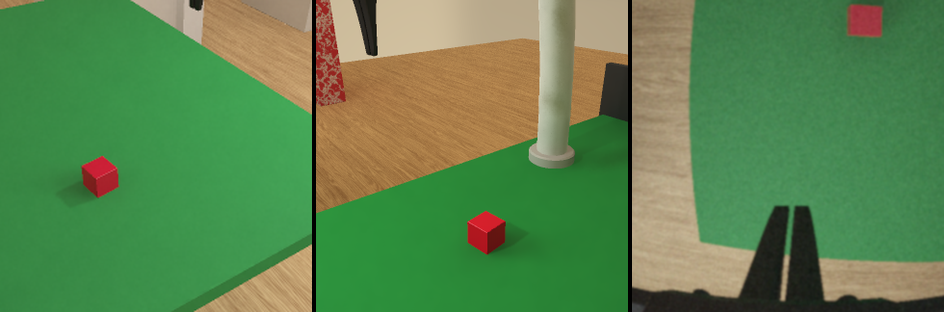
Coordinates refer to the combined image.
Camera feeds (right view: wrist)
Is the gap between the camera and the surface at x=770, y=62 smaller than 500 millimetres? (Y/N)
Y
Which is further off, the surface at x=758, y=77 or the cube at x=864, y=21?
The surface at x=758, y=77
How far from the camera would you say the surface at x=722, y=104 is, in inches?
Around 14.4 inches
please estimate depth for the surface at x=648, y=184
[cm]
Around 118.8 centimetres
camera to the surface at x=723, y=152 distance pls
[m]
Around 0.396 metres
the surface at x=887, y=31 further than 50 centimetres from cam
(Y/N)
N
